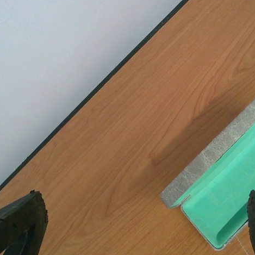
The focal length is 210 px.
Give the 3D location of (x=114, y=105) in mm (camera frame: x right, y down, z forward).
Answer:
(-24, -42, 406)

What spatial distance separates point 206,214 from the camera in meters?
0.257

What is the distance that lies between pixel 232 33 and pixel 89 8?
248mm

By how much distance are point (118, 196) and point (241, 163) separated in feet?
0.599

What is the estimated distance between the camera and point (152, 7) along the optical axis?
0.434 m

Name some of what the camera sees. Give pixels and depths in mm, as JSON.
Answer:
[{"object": "black frame rail", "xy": [91, 94], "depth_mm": 469}]

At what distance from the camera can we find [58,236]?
349 millimetres

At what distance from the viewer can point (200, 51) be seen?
0.363m

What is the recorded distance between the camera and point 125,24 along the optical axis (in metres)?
0.424

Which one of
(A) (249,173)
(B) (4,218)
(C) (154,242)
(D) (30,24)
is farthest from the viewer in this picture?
(D) (30,24)

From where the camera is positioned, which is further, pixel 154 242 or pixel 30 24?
pixel 30 24

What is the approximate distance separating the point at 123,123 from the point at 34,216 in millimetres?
295

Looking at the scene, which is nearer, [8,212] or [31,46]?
[8,212]

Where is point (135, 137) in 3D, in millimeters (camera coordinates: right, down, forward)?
(13, 17, 356)

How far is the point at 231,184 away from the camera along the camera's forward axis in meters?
0.257

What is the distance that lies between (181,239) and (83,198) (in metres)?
0.170

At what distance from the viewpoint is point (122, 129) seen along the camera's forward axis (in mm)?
374

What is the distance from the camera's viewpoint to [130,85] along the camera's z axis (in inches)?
16.07
